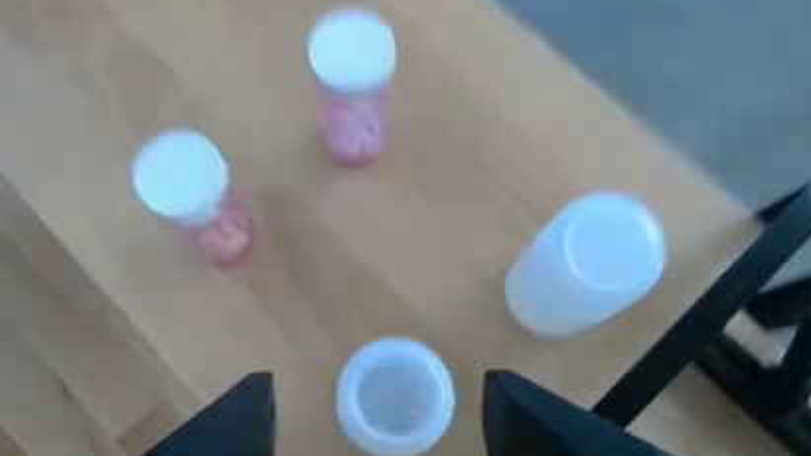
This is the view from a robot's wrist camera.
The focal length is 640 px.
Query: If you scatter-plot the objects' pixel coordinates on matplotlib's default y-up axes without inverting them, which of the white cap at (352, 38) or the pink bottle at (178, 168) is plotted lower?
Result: the white cap
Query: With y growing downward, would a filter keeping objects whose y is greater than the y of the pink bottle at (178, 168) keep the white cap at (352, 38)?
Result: no
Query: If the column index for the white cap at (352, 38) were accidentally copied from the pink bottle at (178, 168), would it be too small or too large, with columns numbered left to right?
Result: too small
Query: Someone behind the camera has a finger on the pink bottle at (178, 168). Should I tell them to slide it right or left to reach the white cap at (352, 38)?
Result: right
